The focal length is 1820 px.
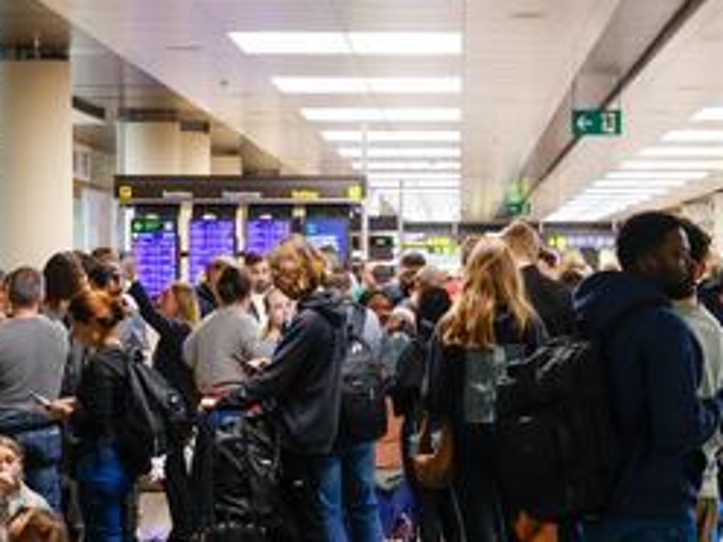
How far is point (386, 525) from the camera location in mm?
11044

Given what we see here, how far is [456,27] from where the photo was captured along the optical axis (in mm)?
15118

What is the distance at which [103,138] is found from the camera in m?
29.8

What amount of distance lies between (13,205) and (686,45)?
20.9ft

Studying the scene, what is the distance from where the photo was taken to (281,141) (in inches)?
1136

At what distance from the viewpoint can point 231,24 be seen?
598 inches

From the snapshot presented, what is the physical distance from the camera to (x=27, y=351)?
9202mm

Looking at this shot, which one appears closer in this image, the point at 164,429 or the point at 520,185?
the point at 164,429

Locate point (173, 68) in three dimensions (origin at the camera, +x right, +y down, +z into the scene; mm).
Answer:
(-1881, -2041, 18614)

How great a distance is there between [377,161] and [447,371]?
2720 centimetres

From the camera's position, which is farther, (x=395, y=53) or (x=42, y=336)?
(x=395, y=53)

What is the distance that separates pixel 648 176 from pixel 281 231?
63.3 feet

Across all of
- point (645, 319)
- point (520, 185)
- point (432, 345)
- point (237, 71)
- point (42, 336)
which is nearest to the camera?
point (645, 319)

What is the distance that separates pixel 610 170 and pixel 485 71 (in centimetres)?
1781

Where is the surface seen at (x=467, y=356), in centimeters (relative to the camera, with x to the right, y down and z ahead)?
(42, 34, 723)

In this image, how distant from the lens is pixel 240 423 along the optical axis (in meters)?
9.01

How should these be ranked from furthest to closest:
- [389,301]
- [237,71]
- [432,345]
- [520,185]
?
[520,185] → [237,71] → [389,301] → [432,345]

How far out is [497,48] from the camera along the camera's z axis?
54.0ft

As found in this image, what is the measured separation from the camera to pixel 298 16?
14.5 meters

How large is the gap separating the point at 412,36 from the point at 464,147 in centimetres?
1485

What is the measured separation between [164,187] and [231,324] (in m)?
9.97

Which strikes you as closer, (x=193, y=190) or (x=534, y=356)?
(x=534, y=356)

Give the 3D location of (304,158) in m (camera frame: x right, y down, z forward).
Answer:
(-1.05, -2.10, 34.25)
